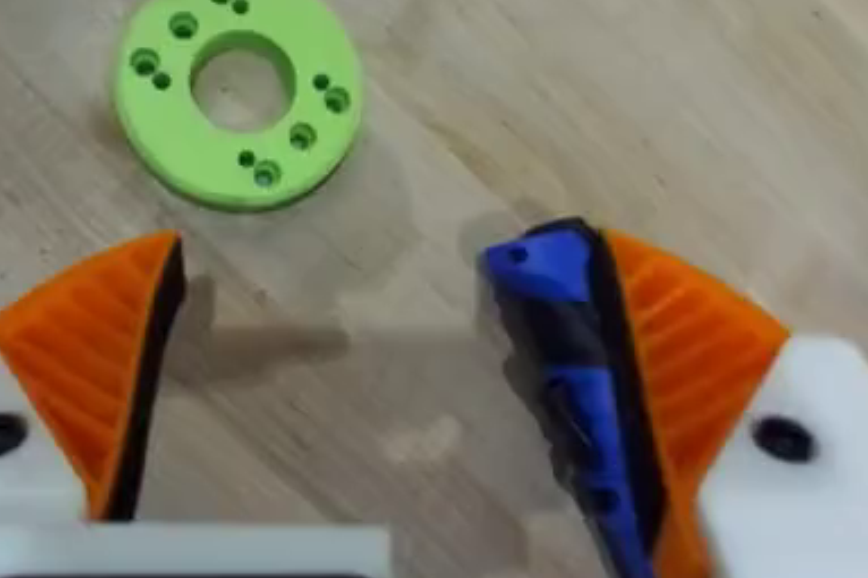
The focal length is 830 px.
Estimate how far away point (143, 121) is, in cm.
28.7
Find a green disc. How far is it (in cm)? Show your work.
Position in the image: (230, 7)
Edges: (121, 49), (357, 128)
Span in the image = sqrt((357 - 121)^2 + (128 - 49)^2) = 249 px
Actual span: about 8.8 cm
Depth = focal length * actual span / span in the image = 830 * 8.8 / 249 = 29.3 cm
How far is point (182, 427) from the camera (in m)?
0.295
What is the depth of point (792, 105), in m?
0.378
